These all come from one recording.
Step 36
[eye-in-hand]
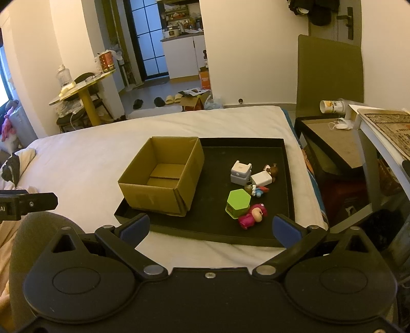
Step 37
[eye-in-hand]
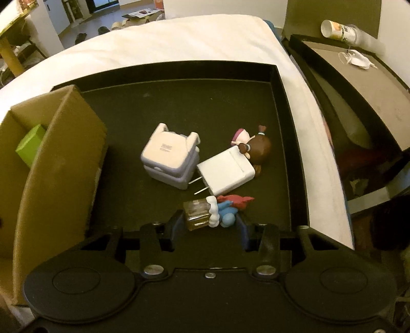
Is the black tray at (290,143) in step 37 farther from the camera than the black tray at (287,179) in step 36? Nope.
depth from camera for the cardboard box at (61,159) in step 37 124 millimetres.
